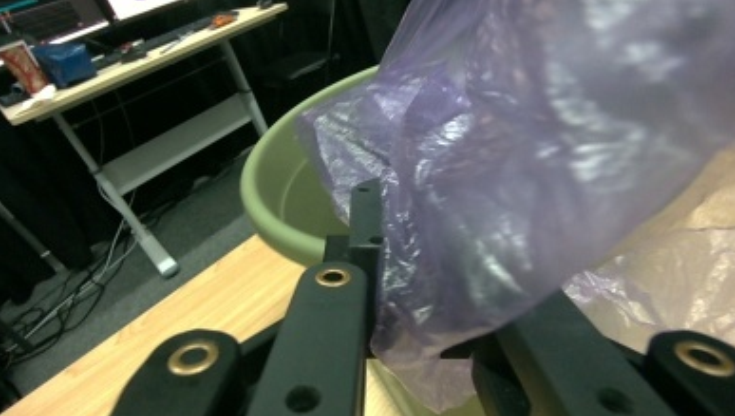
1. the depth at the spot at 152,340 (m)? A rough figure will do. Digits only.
0.42
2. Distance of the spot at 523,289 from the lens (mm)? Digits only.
69
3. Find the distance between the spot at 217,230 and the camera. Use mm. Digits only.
1798
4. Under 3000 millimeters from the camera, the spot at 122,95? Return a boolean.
True
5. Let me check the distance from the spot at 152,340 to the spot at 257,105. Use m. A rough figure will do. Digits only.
1.78
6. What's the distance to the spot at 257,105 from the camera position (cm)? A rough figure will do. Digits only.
204
